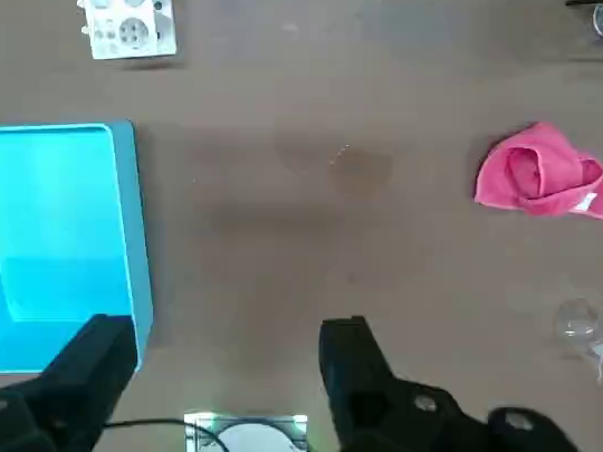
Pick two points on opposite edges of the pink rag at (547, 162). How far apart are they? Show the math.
True size ≈ 11.2 cm
Opposite edges: (543, 214), (550, 125)
Size in pixels = √((550 - 543)² + (214 - 125)²) = 89 px
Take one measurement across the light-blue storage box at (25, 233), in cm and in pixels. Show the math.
True size ≈ 32.5 cm
Opposite edges: (22, 126), (30, 371)
Size in pixels = √((30 - 22)² + (371 - 126)²) = 245 px
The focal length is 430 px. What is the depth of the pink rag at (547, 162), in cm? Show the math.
Depth = focal length · true size / size in pixels = 430 · 11.2 / 89 = 54.1 cm
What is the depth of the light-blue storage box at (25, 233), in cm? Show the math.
Depth = focal length · true size / size in pixels = 430 · 32.5 / 245 = 57.0 cm
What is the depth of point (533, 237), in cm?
59.3
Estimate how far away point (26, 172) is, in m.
0.59
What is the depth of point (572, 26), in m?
0.51
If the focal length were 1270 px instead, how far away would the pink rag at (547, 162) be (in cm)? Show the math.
Depth = focal length · true size / size in pixels = 1270 · 11.2 / 89 = 159.8 cm
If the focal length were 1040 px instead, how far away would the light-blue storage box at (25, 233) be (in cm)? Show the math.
Depth = focal length · true size / size in pixels = 1040 · 32.5 / 245 = 138.0 cm
